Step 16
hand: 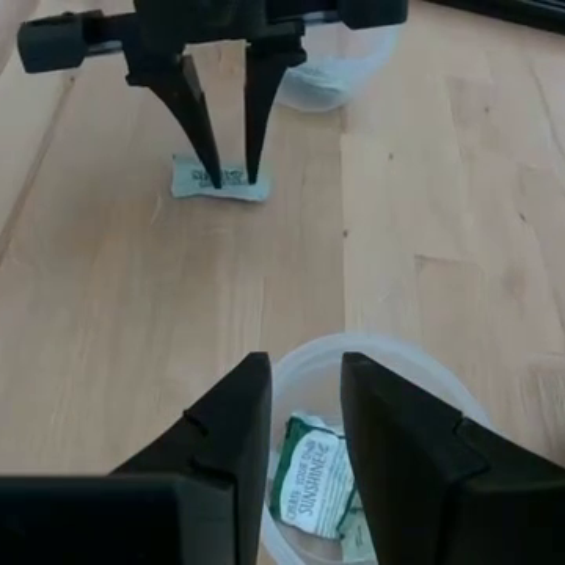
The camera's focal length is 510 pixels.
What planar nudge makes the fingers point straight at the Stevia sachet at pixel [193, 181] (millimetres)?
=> I'd say 50 mm to the left and 5 mm up.
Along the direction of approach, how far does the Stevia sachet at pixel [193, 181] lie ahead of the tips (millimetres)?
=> That'd be 224 mm.
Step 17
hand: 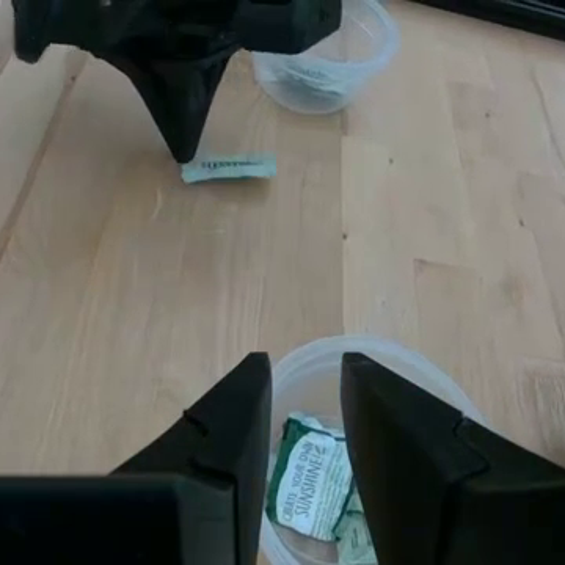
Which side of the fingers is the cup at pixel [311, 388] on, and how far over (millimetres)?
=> 14 mm to the right.
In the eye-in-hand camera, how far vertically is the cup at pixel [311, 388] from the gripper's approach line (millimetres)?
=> That's 68 mm down, gripper frame.
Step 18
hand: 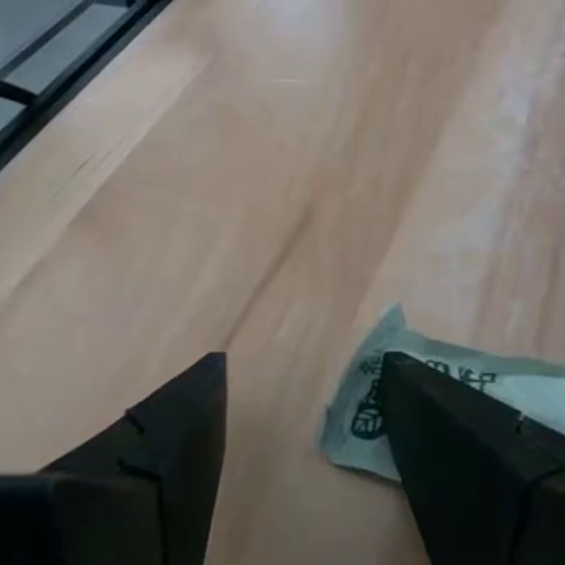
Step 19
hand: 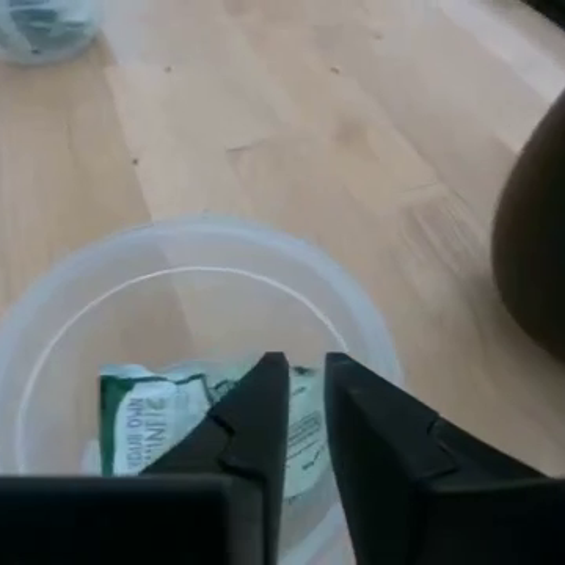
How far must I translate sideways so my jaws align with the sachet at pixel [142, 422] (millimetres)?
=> My estimate is 45 mm to the left.
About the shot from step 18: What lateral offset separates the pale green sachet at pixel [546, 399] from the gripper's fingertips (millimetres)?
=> My estimate is 49 mm to the right.
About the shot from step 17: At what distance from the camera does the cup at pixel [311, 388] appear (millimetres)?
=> About 228 mm from the camera.
